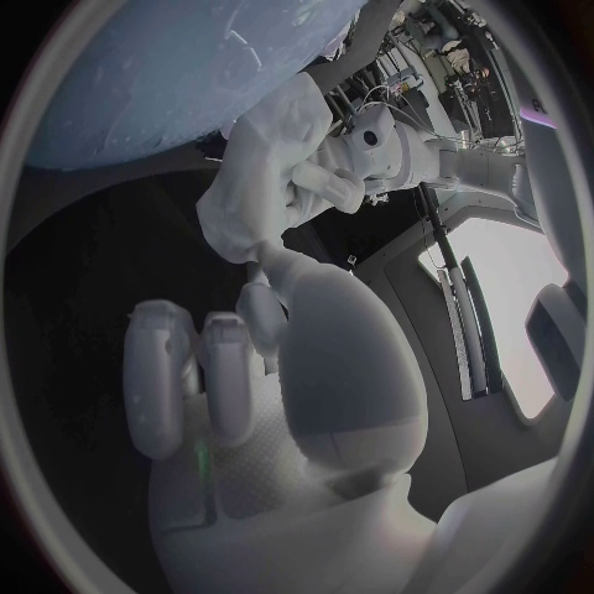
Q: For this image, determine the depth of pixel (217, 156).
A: 330 mm
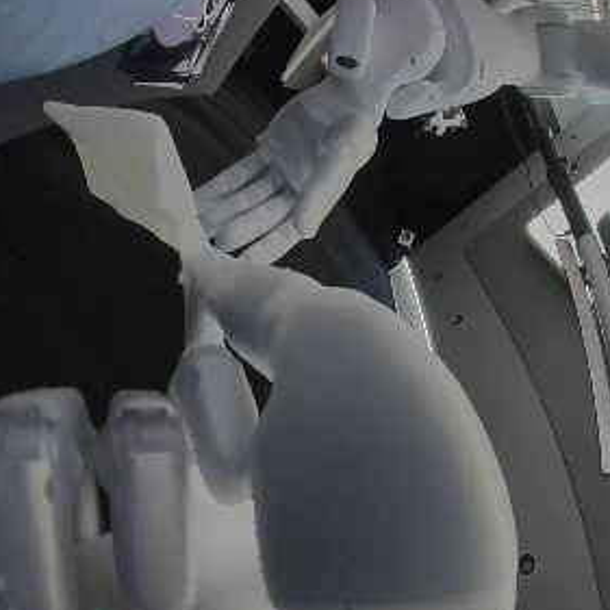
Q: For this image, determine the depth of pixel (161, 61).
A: 334 mm
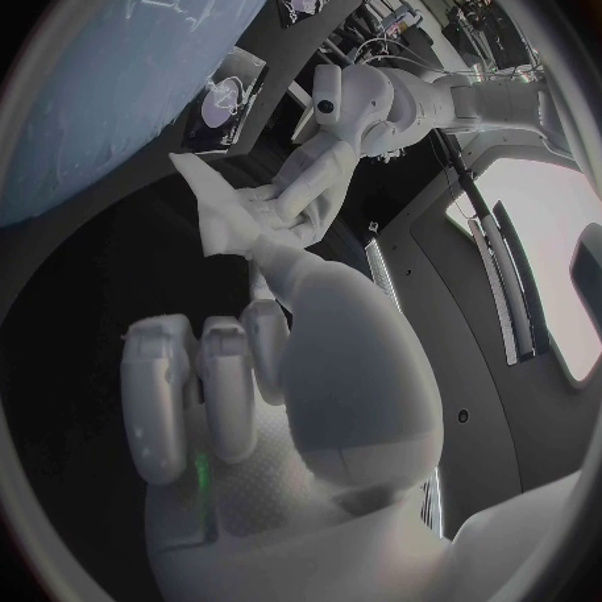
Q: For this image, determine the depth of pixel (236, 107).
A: 280 mm
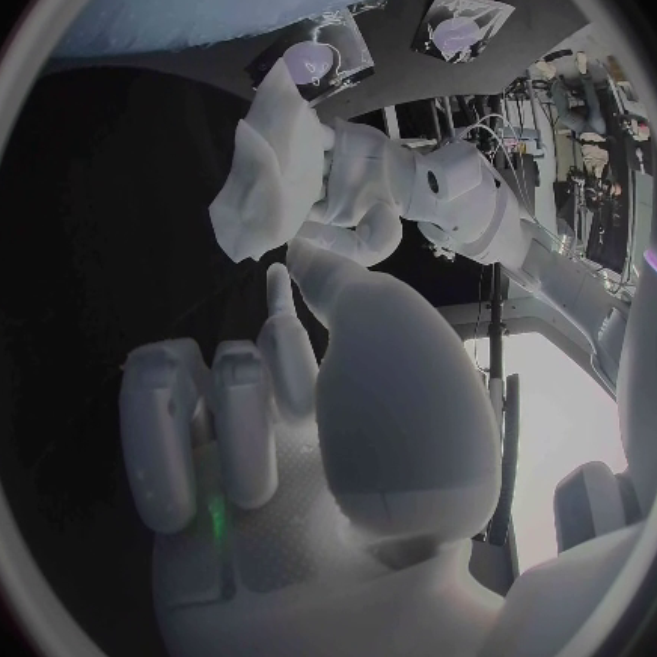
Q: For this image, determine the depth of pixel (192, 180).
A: 463 mm
